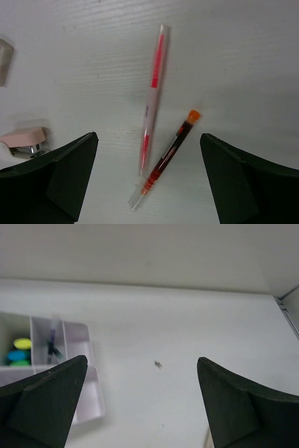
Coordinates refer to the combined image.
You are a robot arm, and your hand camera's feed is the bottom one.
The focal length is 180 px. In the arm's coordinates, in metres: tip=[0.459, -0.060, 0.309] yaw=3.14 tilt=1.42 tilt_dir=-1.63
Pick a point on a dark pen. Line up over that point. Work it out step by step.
Dark pen: pixel (52, 346)
Where the gripper would land: (103, 411)
Offset right in the picture ~ -0.117 m
Offset up in the picture ~ 0.106 m
Picture right, in the arm's axes = (cos(yaw), sin(yaw)) = (cos(3.14), sin(3.14)) = (-1.000, 0.002)
Picture up, in the arm's axes = (-sin(yaw), cos(yaw)) = (-0.002, -1.000)
Move = offset right * picture right + offset up * picture up = -0.117 * (-1.000, 0.002) + 0.106 * (-0.002, -1.000) = (0.117, -0.106) m
Goal = tip + move = (0.459, -0.060) + (0.117, -0.106) = (0.576, -0.166) m
Distance to move = sqrt(0.117**2 + (-0.106)**2) = 0.158 m
Lined up before moving (within 0.02 m)? 0.158 >= 0.02, so no
